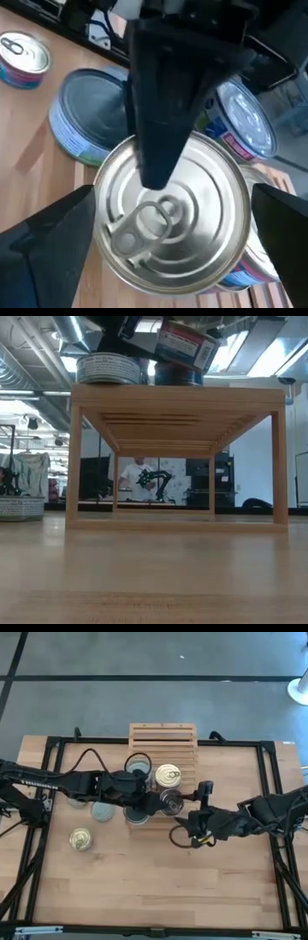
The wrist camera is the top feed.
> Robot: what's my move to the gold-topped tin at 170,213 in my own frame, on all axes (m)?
Head 0.004 metres to the right, 0.023 metres down and 0.028 metres forward.
